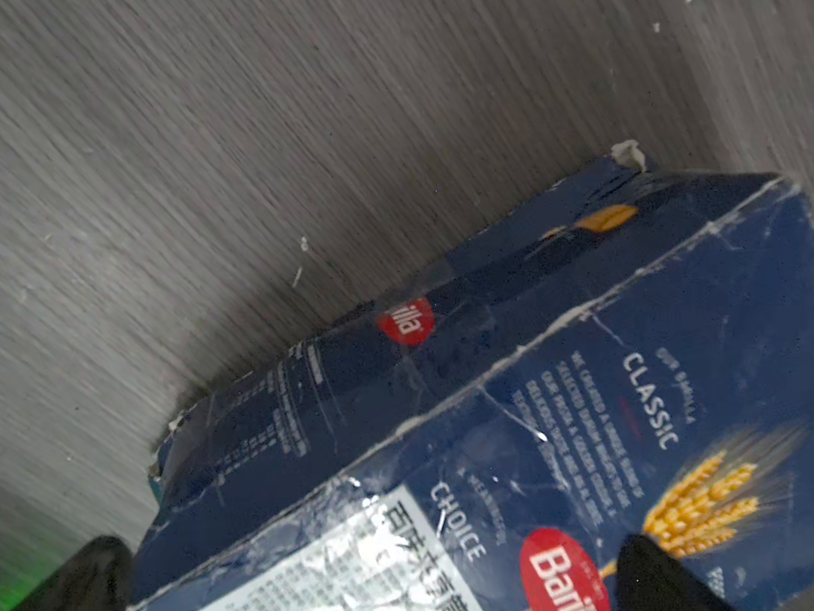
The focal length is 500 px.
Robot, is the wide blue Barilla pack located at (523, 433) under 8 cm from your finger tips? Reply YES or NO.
YES.
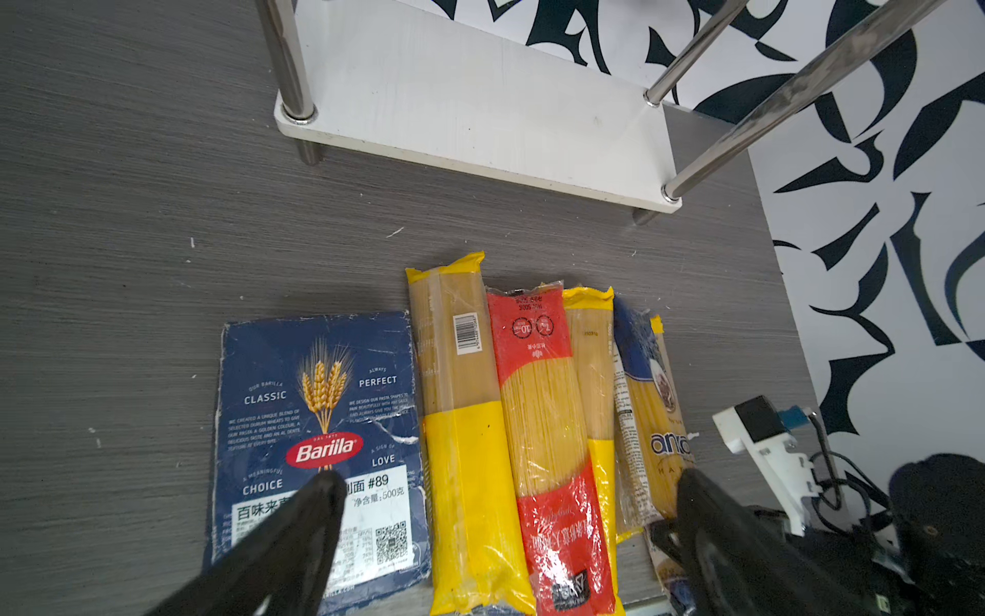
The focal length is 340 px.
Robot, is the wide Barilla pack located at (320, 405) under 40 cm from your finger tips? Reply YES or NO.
YES.
